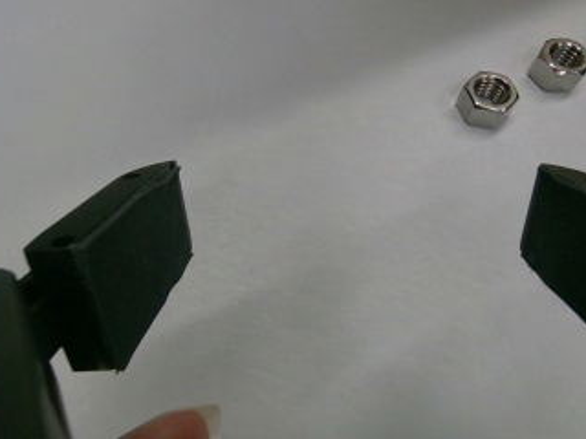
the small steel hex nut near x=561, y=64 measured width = 20 mm
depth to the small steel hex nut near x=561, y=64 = 179 mm
